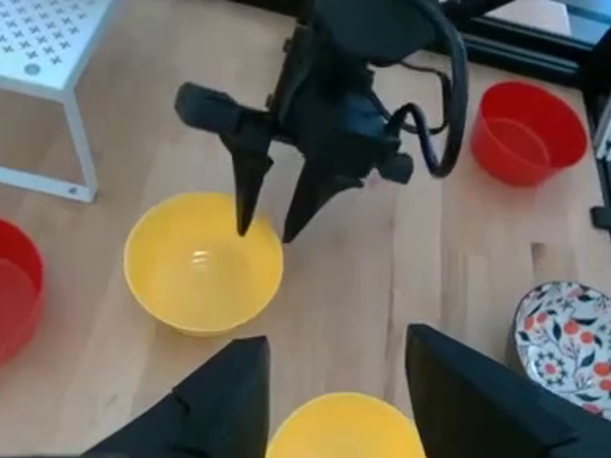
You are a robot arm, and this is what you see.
Input: If the left half of the photo were blacked out, could you still see the patterned bowl near [583, 350]? Format: JSON
Output: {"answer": "yes"}
Input: If the image were flipped top to bottom before planning, on which side, right or left, would the patterned bowl near [583, 350] appear? Format: JSON
Output: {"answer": "right"}
Input: Which vertical edge of the frame is not the closest one to the yellow bowl near [204, 273], right or left? Format: JSON
Output: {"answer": "right"}
